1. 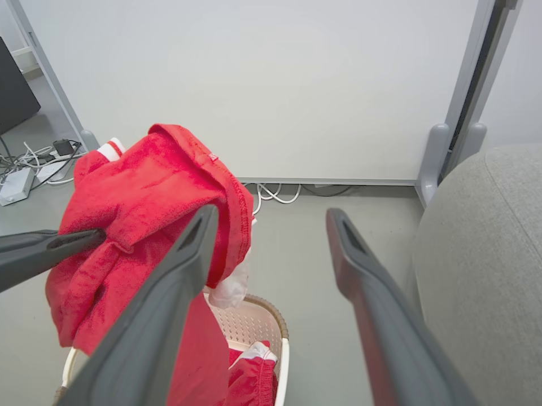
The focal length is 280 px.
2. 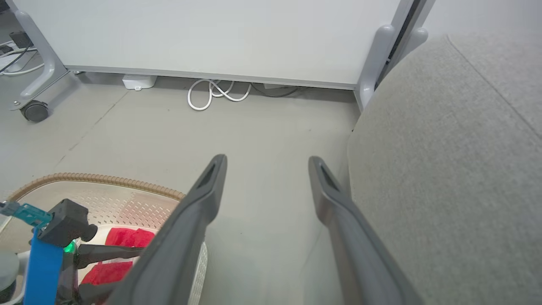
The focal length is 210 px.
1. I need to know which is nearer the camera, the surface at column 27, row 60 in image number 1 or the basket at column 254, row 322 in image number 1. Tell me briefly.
That would be the basket at column 254, row 322 in image number 1.
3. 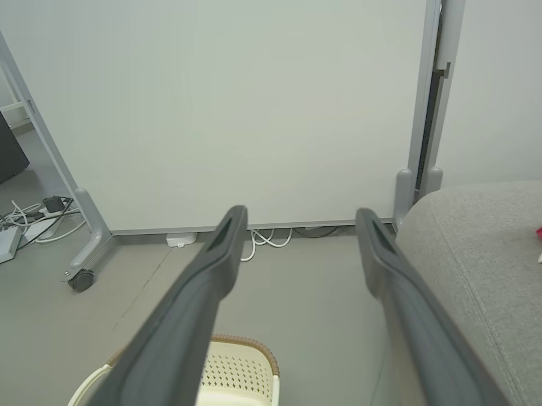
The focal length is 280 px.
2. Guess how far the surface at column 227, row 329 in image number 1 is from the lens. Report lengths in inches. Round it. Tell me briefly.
Estimated at 20 inches.
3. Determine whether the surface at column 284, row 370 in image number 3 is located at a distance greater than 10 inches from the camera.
yes
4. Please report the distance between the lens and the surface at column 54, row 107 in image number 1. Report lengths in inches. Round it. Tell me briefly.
It's about 71 inches away.
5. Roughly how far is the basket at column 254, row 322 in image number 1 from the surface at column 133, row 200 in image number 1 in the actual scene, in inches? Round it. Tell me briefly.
They're about 14 inches apart.
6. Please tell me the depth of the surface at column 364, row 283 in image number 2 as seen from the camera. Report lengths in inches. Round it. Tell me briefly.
It's roughly 2 inches from the lens.
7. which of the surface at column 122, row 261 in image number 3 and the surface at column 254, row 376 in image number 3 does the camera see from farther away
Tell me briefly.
It's the surface at column 122, row 261 in image number 3.
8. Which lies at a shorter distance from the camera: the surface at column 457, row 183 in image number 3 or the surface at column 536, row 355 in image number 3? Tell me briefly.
The surface at column 536, row 355 in image number 3 is closer to the camera.
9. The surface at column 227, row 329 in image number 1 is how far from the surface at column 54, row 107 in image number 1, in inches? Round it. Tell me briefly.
roughly 82 inches
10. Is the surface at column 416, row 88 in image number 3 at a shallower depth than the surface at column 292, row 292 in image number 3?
yes
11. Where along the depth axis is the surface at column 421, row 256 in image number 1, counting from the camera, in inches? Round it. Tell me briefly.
Approximately 18 inches.
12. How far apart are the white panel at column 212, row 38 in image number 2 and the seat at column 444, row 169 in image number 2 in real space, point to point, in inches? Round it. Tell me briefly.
Roughly 22 inches.
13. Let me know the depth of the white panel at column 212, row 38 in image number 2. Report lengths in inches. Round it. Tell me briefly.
Its depth is about 21 inches.
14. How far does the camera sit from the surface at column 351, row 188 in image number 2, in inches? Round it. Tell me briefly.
13 inches, roughly.
